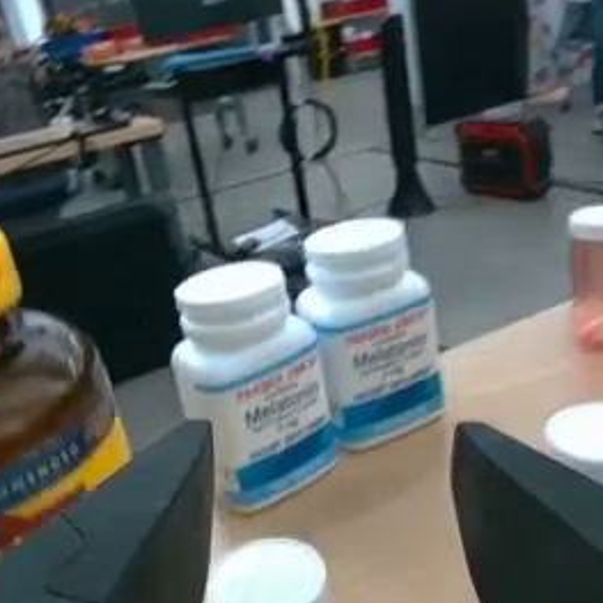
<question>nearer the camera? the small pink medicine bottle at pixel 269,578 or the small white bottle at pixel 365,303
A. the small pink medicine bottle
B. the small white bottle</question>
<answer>A</answer>
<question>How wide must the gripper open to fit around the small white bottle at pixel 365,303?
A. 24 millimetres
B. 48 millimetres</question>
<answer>B</answer>
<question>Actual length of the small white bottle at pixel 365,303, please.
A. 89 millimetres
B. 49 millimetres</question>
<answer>A</answer>
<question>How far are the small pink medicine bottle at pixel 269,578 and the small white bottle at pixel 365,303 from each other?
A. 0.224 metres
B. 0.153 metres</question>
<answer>B</answer>
